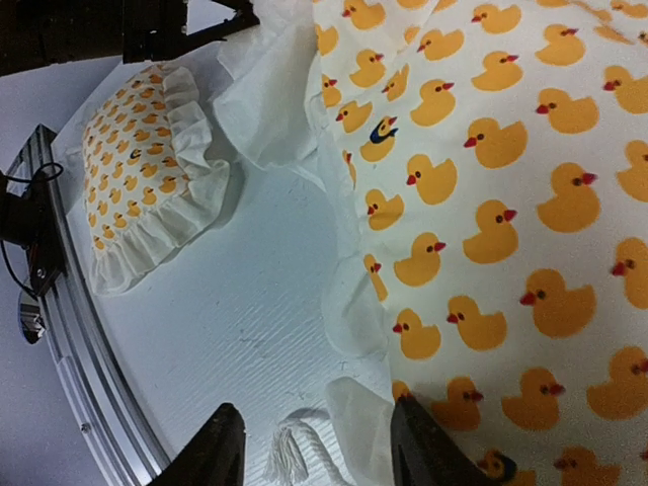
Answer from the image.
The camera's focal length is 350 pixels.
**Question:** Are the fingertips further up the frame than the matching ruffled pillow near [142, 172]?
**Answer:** No.

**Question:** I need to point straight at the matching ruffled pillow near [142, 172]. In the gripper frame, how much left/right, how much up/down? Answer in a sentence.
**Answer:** To line the gripper up with the matching ruffled pillow near [142, 172] in its own frame, it should move 15.2 cm left and 2.4 cm up.

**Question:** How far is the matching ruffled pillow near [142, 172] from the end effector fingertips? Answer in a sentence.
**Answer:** From the fingertips, the distance to the matching ruffled pillow near [142, 172] comes to 26.1 cm.

